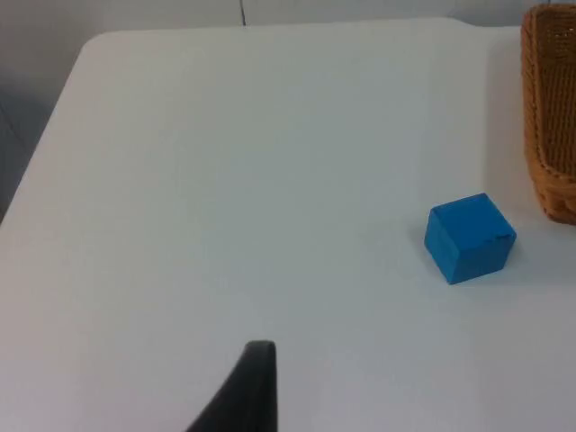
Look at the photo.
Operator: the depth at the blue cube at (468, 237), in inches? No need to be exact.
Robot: 17 in
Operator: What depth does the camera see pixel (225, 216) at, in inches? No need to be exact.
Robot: 21 in
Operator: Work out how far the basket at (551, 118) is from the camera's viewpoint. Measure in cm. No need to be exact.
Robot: 57 cm
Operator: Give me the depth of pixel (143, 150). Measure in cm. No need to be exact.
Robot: 59 cm
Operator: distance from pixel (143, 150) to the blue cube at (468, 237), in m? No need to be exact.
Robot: 0.35 m
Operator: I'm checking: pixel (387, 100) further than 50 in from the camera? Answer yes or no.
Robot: no
